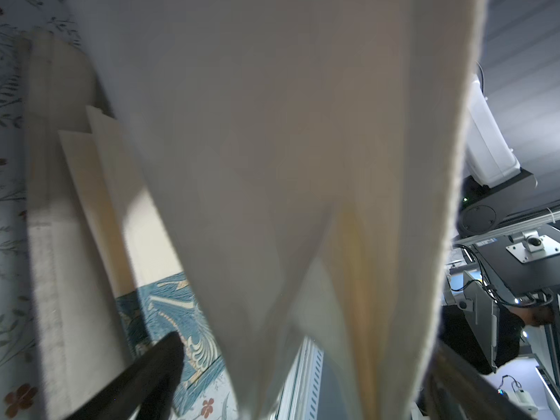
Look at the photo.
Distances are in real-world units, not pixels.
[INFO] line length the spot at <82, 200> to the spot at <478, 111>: 50.2 centimetres
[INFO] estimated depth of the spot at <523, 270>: 65.0 centimetres
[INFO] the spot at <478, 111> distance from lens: 33.4 centimetres
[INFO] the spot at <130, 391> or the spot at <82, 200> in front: the spot at <130, 391>
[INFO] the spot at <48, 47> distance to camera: 22.9 centimetres
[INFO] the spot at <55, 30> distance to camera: 28.9 centimetres
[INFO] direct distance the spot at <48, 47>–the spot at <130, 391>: 29.5 centimetres
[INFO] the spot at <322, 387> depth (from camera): 48.4 centimetres
